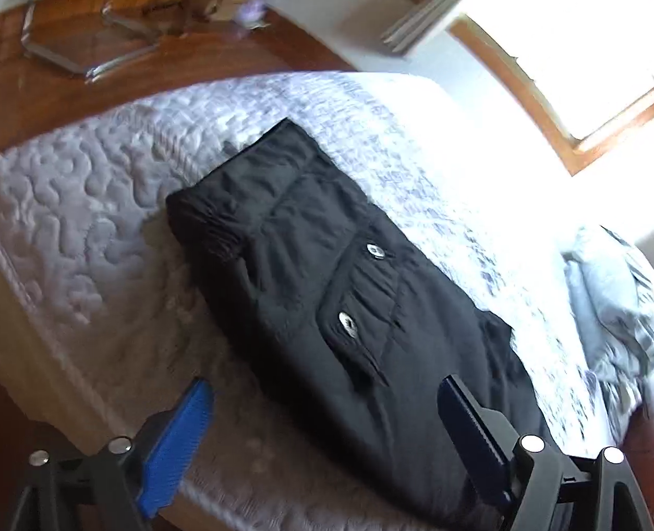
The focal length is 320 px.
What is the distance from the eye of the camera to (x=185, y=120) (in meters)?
0.264

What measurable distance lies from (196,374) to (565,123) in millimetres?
2220

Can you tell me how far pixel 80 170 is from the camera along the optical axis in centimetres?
18.3

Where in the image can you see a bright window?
(581, 35)

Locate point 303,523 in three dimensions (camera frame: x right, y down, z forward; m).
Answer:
(-0.015, 0.173, 0.167)

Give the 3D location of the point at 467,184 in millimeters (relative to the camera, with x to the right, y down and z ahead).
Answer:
(338, -200, 715)

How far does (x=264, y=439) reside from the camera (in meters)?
0.182

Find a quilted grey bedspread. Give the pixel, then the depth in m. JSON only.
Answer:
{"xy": [64, 208], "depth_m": 0.166}

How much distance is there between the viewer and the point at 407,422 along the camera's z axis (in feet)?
0.679

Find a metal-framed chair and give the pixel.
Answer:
(85, 35)

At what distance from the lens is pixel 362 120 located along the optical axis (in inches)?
20.72

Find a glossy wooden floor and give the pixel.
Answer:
(2, 88)

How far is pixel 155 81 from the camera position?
99.5 centimetres

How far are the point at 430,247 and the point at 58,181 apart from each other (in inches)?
17.34

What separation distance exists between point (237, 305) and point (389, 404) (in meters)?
0.121

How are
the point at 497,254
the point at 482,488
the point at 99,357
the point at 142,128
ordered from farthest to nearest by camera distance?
the point at 497,254 > the point at 142,128 > the point at 99,357 > the point at 482,488

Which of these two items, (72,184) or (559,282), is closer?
(72,184)

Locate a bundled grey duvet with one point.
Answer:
(612,312)

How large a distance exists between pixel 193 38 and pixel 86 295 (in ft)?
5.647

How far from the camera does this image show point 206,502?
14.5cm

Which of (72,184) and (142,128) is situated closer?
(72,184)

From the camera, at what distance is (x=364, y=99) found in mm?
587

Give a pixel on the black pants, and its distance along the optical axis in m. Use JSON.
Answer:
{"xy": [325, 301], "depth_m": 0.210}
